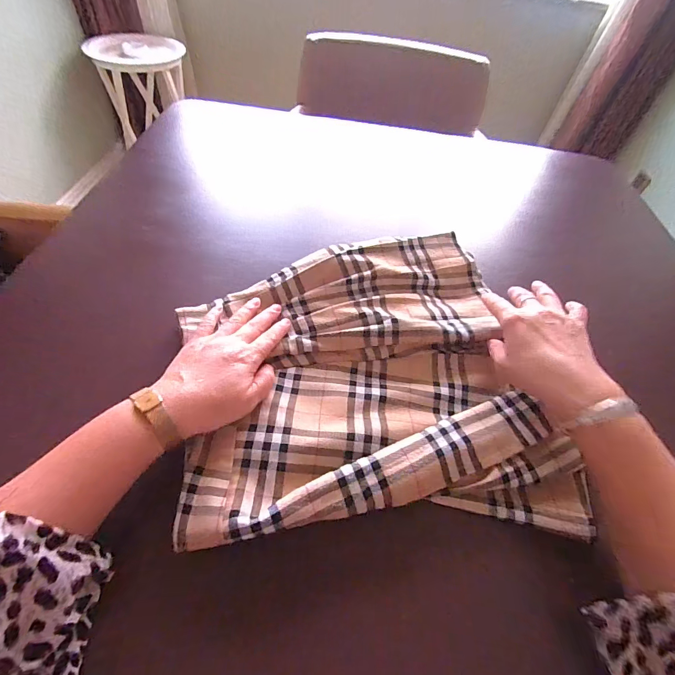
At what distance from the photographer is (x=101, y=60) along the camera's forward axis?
1.521m

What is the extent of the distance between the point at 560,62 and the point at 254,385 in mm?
2430

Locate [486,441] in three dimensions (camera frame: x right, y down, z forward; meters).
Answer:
(0.139, 0.097, 0.343)

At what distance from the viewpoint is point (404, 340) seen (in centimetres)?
40.5

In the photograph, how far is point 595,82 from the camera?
1787mm

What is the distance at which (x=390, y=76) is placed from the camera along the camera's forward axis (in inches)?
46.21

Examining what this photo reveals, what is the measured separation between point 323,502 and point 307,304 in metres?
0.218

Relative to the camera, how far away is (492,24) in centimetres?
196.5

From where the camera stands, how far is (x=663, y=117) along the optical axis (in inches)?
66.66

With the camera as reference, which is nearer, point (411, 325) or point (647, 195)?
point (411, 325)

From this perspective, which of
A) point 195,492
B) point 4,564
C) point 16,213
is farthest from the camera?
point 16,213

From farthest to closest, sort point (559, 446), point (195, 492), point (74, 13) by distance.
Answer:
point (74, 13), point (559, 446), point (195, 492)

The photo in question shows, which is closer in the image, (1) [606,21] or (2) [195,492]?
(2) [195,492]

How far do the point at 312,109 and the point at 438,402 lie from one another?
1.201m

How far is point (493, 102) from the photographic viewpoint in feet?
7.166

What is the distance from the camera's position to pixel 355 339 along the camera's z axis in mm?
397

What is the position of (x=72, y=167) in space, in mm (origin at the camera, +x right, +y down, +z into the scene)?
(-1196, -764, 1650)

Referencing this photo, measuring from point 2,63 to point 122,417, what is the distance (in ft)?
5.948

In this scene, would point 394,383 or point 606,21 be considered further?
point 606,21

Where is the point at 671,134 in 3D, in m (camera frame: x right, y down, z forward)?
(1.519, -0.921, 1.666)

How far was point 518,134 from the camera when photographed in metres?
2.195

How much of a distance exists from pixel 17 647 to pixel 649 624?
41.2 centimetres

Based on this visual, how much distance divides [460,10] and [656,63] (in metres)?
0.986
